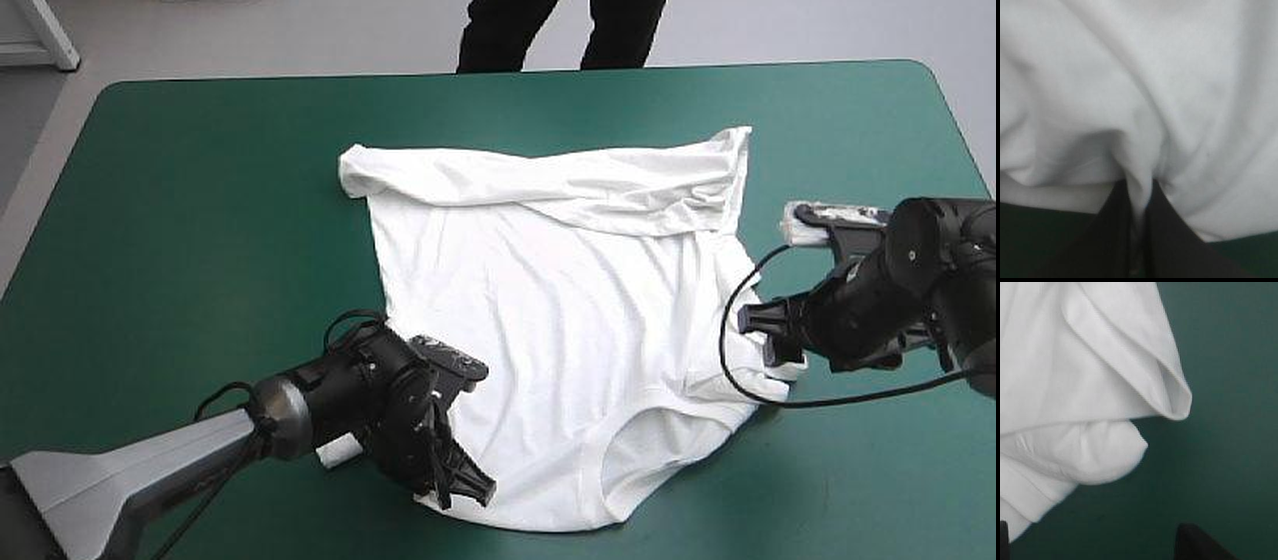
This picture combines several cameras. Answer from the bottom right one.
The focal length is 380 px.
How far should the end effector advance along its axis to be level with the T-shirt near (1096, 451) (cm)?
~11.8cm
